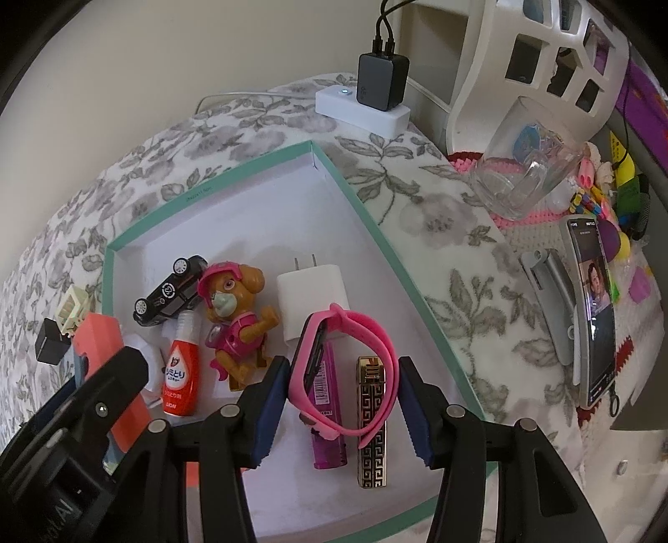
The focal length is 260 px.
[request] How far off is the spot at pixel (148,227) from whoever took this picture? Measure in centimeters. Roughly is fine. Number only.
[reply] 19
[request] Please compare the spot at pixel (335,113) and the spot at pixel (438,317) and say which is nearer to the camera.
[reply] spot at pixel (438,317)
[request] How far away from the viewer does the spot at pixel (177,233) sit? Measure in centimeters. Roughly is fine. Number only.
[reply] 21
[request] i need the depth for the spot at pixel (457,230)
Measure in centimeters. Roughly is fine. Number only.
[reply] 20
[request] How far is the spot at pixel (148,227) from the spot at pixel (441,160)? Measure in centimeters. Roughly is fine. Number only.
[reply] 31
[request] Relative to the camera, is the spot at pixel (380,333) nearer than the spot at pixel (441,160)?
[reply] Yep
